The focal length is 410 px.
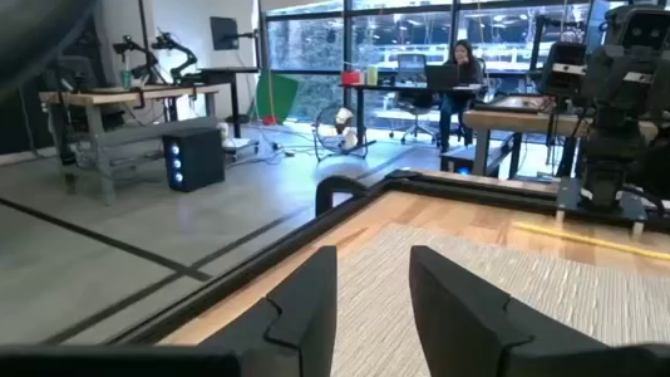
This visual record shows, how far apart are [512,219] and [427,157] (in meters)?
3.487

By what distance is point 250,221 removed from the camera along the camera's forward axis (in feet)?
9.345

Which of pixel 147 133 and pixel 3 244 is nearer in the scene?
pixel 3 244

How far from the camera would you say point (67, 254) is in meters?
2.374

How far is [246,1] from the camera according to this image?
16.718 feet

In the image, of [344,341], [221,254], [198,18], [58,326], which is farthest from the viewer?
[198,18]

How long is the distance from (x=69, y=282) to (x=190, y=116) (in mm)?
2218

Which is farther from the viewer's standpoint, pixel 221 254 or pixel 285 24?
pixel 285 24

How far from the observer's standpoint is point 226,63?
456.5cm

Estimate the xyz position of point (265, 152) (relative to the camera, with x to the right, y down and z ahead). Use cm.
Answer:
(-81.2, -41.6, 477.7)

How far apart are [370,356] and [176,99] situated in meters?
3.927

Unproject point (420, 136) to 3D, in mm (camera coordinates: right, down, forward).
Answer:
(976, -588, 4617)

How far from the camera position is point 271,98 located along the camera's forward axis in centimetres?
549.7

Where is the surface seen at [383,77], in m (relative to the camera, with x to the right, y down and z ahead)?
(0.518, -1.187, 4.370)

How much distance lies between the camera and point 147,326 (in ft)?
1.225

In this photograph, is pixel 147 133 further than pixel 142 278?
Yes

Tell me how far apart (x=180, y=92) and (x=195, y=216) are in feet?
3.858

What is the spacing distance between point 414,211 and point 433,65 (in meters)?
3.355

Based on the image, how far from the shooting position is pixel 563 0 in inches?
150.94

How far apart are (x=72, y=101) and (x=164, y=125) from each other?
0.710m

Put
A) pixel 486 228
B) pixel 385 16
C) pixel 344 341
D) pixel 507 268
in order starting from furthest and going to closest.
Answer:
pixel 385 16
pixel 486 228
pixel 507 268
pixel 344 341

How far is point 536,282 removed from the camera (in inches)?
18.52

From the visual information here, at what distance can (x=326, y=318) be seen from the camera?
0.080 meters
